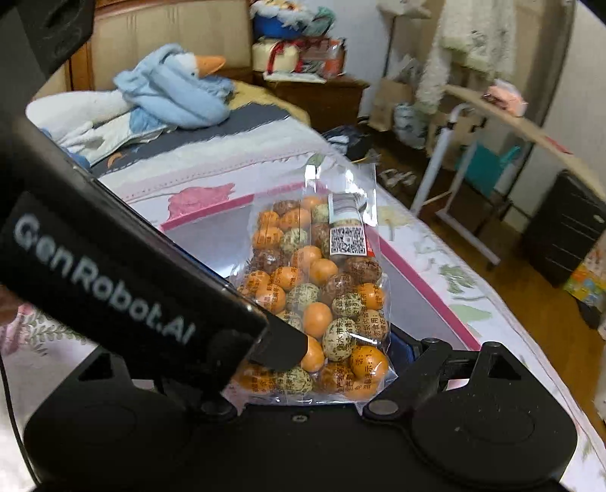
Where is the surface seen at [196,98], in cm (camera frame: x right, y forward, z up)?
(-27.6, 63.8, 44.7)

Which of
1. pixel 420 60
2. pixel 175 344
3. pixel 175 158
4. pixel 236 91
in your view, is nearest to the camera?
pixel 175 344

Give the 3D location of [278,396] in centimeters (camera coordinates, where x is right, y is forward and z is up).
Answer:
(-0.8, 11.2, -5.8)

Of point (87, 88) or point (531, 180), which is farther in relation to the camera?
point (531, 180)

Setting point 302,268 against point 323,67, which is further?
point 323,67

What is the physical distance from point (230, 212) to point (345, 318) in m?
0.235

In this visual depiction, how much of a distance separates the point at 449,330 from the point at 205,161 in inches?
22.96

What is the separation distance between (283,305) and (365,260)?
1.82 inches

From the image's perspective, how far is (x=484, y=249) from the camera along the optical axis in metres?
1.057

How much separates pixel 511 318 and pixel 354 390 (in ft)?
1.410

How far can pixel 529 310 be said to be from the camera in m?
0.916

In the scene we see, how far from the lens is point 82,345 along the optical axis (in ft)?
0.910

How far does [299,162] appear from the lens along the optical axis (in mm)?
623

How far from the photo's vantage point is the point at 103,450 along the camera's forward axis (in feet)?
0.117

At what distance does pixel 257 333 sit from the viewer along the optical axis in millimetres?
77

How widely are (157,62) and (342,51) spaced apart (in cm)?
76.4

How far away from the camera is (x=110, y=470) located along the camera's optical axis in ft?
0.104

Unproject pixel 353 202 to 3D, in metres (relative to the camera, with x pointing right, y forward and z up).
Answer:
(0.034, 0.166, 0.037)

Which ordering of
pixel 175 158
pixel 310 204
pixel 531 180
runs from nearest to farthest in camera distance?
pixel 310 204
pixel 175 158
pixel 531 180

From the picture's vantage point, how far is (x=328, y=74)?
0.962 meters

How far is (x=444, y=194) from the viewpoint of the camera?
1.053 metres

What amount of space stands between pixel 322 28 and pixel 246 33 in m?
0.381

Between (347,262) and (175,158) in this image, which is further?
(175,158)
